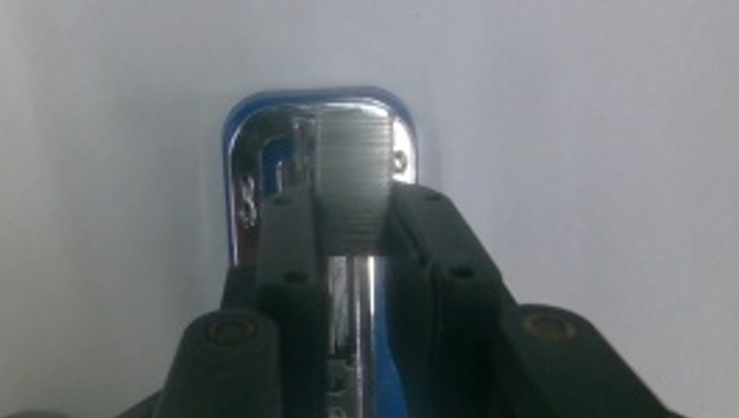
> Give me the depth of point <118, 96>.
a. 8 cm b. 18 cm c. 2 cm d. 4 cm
b.
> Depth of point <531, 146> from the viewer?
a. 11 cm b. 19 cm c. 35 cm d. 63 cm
b.
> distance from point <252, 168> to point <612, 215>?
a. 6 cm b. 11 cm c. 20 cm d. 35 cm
b.
